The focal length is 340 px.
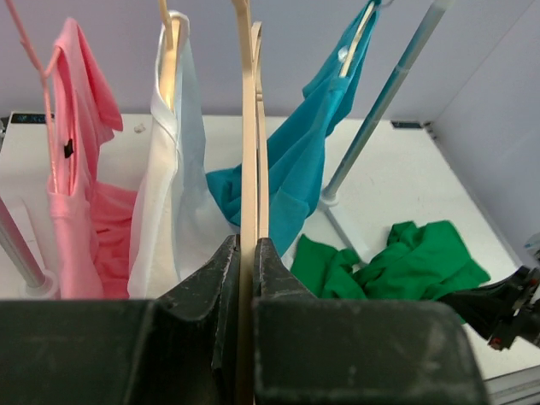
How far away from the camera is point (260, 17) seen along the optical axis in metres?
0.69

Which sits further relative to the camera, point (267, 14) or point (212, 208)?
point (267, 14)

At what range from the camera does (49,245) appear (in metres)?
0.58

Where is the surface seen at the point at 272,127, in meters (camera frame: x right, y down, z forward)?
(0.006, -0.197, 0.886)

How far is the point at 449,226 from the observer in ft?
2.36

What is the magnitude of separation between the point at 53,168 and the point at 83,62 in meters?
0.22

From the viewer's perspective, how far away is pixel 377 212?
2.617 feet

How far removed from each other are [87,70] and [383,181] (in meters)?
0.69

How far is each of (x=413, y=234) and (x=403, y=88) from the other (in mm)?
468

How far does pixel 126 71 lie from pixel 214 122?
23.3cm

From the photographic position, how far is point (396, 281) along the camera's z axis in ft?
1.92

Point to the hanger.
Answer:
(250, 125)

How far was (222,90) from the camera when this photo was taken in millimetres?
812

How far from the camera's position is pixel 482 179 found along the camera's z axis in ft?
3.10

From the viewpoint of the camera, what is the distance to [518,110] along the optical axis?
33.25 inches

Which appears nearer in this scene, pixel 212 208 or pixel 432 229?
pixel 212 208

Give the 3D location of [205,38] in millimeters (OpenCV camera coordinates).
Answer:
(-134, -341, 695)

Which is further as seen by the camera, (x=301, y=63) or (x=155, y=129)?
(x=301, y=63)
